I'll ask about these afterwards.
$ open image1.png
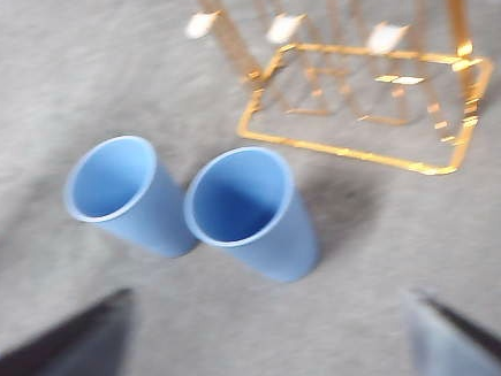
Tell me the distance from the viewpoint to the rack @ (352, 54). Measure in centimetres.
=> Close to 54.3cm.
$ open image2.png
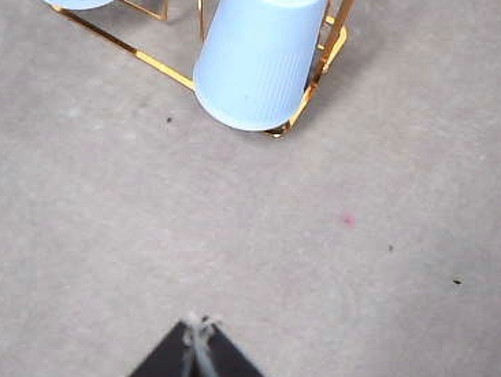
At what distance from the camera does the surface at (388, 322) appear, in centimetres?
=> It's 44.7cm away.
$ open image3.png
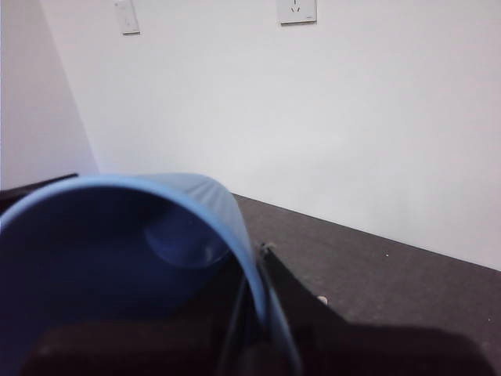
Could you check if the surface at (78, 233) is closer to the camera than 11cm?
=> no
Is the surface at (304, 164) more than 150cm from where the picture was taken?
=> no
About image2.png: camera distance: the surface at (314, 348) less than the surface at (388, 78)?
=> yes
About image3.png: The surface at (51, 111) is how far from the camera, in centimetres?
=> About 124.4cm from the camera.
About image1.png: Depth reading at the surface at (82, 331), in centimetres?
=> About 10.3cm from the camera.
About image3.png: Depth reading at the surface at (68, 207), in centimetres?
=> Roughly 13.0cm.
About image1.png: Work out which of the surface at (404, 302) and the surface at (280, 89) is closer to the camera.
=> The surface at (404, 302) is closest.
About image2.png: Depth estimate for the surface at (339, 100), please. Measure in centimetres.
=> It's about 51.6cm away.
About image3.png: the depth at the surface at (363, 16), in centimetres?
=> Roughly 63.8cm from the viewpoint.
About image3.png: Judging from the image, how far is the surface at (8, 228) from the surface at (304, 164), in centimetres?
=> About 79.2cm.
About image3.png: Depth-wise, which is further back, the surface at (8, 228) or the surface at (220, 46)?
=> The surface at (220, 46) is deeper.
